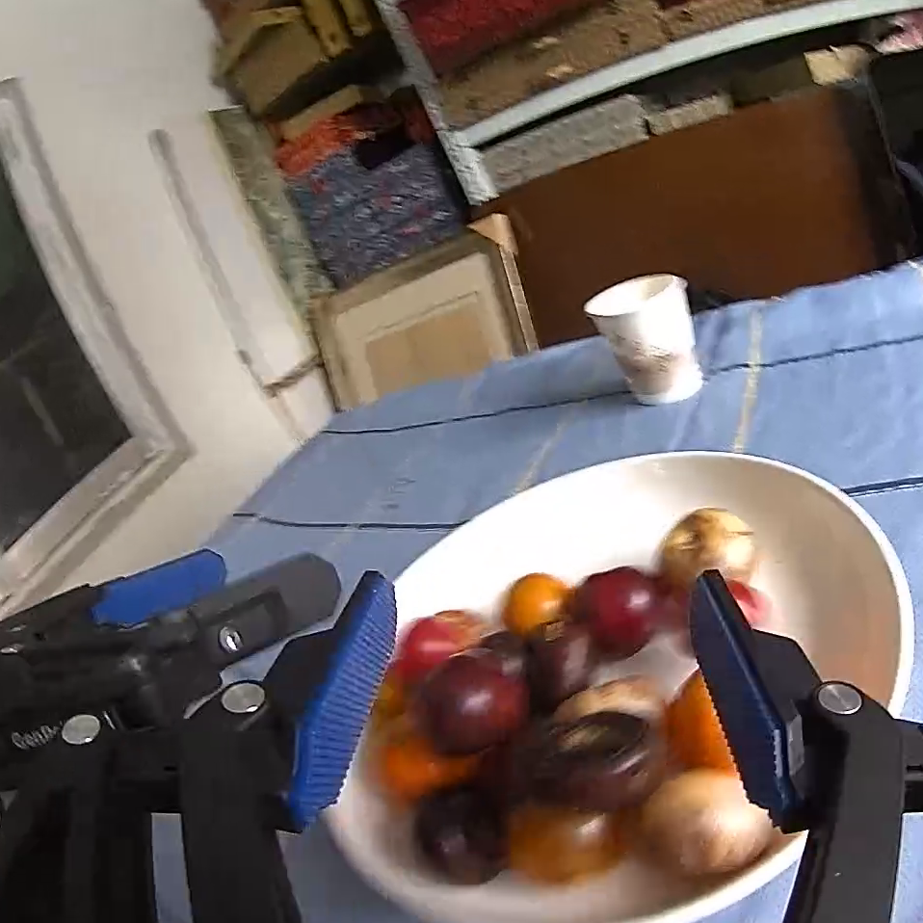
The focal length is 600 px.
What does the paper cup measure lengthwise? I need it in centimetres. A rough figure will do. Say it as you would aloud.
Ten centimetres.
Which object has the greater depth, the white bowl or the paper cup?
The paper cup.
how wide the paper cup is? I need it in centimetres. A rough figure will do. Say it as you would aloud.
Six centimetres.
